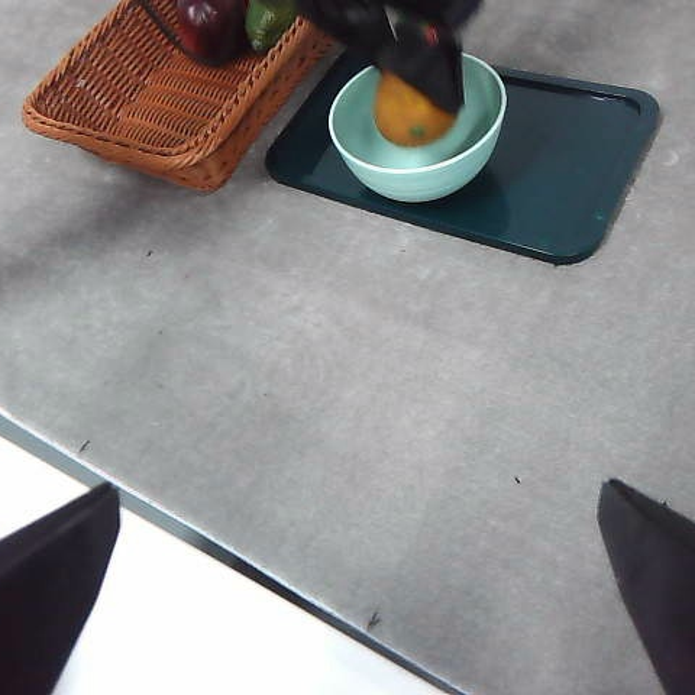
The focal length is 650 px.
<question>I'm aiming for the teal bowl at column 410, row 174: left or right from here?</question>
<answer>right</answer>
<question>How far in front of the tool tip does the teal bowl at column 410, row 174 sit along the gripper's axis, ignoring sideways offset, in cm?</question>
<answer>32.6 cm</answer>
